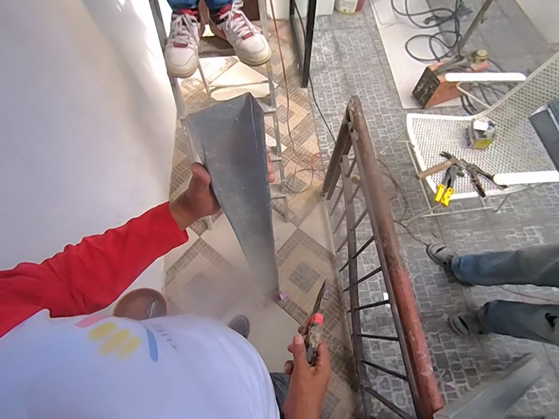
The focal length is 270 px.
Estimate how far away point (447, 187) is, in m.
1.342
